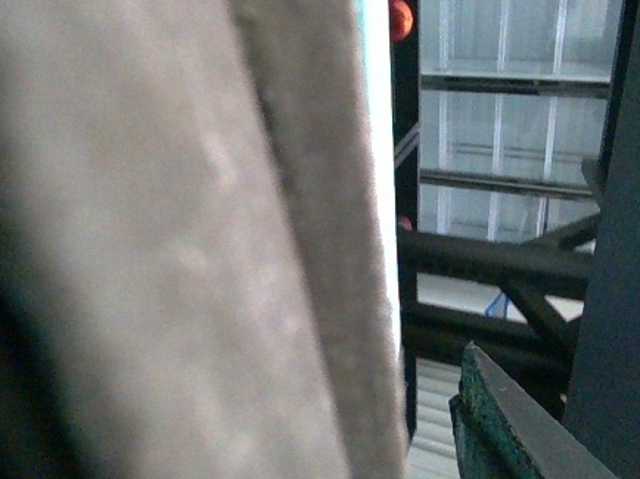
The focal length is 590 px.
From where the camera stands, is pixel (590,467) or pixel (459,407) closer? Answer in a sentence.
Of pixel (590,467) and pixel (459,407), the camera is closer to pixel (590,467).

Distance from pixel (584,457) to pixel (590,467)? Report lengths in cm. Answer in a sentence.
Pixel (584,457) lies at a distance from pixel (590,467) of about 0.2 cm.

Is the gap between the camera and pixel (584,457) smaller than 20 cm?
Yes

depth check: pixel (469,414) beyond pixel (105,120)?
Yes

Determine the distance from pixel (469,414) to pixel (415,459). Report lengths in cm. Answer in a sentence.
The vector from pixel (469,414) to pixel (415,459) has a length of 2.8 cm.

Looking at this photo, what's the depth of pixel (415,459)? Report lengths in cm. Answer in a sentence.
The camera is separated from pixel (415,459) by 6.5 cm.

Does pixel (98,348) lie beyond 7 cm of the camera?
No

